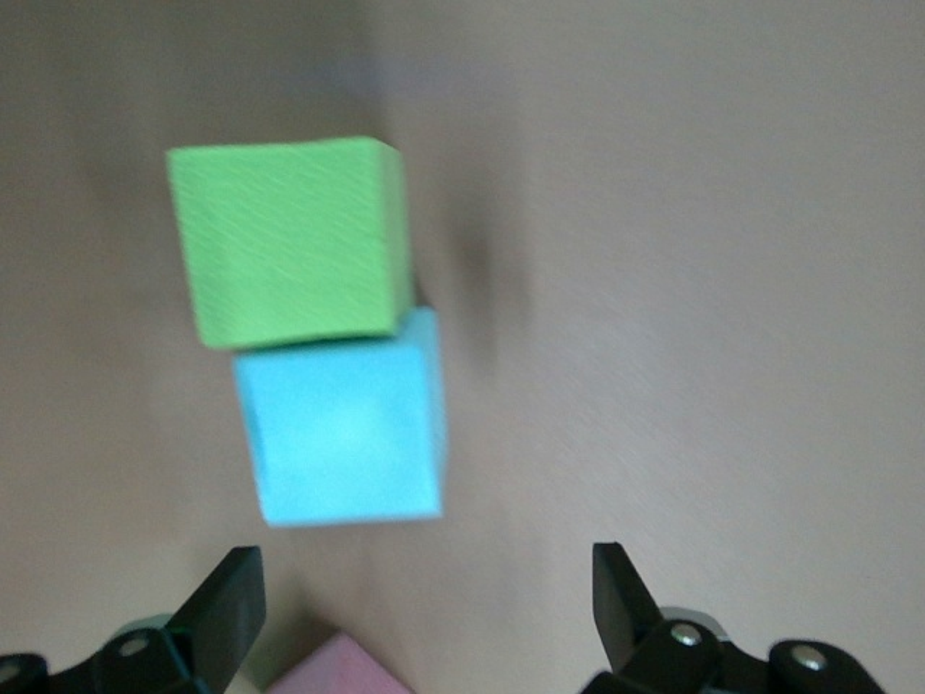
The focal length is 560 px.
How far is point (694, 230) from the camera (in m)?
0.218
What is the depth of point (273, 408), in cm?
17.6
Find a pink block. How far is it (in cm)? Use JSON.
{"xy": [338, 668], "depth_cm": 25.6}
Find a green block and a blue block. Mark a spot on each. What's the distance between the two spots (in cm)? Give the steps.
Green block: at (294, 230), depth: about 16.2 cm
Blue block: at (344, 420), depth: about 17.7 cm
Offset across the image: about 5.8 cm
Depth offset = 17.7 - 16.2 = 1.5 cm
Distance = sqrt(offset across the image^2 + depth offset^2) = sqrt(5.8^2 + 1.5^2) = 6.0 cm
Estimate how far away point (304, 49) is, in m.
0.205
